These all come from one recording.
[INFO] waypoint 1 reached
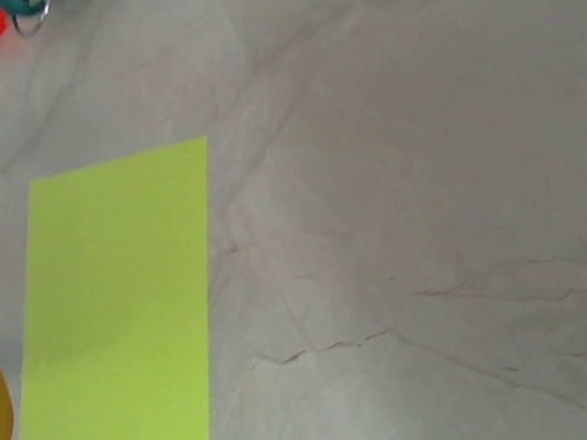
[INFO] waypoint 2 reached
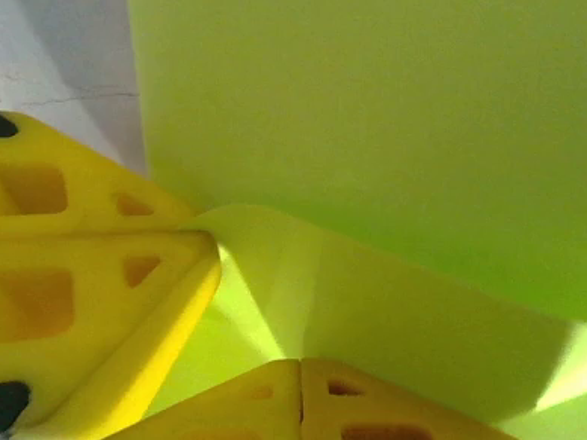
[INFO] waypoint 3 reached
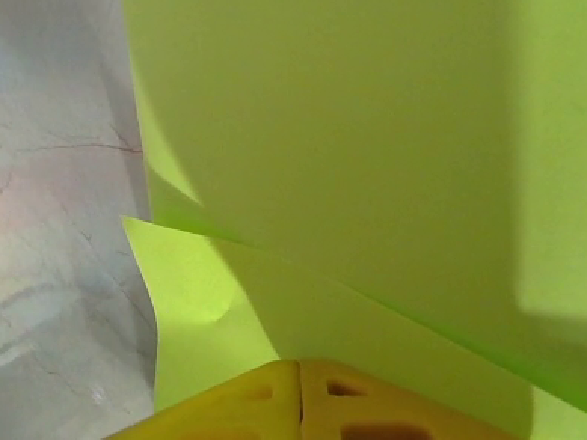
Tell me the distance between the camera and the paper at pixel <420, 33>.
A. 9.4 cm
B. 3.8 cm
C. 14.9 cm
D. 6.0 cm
D. 6.0 cm
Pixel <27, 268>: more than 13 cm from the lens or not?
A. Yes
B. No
A. Yes
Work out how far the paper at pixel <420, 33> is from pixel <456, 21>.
0.4 cm
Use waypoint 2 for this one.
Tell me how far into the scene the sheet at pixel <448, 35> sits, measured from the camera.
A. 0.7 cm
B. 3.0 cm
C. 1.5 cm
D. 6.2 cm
D. 6.2 cm
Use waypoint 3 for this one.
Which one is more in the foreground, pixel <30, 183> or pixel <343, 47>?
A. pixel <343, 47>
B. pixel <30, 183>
A. pixel <343, 47>
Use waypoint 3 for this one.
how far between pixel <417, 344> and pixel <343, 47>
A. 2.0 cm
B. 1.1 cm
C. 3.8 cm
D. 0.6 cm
C. 3.8 cm
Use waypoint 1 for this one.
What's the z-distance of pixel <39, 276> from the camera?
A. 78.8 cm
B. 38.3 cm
B. 38.3 cm
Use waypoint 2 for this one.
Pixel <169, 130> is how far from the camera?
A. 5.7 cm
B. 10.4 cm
B. 10.4 cm
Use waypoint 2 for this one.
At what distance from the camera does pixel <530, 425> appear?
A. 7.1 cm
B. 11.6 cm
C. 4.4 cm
A. 7.1 cm
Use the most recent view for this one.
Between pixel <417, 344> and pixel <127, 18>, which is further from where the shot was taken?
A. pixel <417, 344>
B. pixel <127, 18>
B. pixel <127, 18>
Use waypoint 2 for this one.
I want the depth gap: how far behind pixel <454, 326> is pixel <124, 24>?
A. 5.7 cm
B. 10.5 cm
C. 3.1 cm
C. 3.1 cm
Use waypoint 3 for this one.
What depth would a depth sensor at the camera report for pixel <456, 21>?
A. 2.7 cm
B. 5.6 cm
B. 5.6 cm
